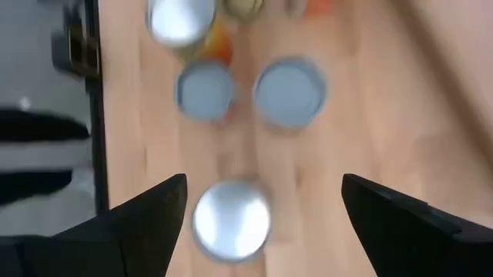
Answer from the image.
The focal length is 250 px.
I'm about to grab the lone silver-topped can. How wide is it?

2.5 in

